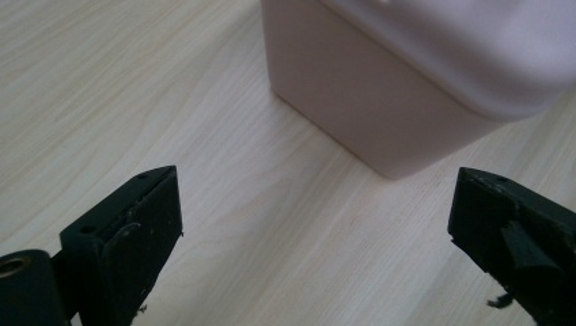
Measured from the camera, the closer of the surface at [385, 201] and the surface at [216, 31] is the surface at [385, 201].
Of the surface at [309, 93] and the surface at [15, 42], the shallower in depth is the surface at [309, 93].
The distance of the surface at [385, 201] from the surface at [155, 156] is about 7.5 in.
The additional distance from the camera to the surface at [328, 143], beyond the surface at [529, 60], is 5.7 in.
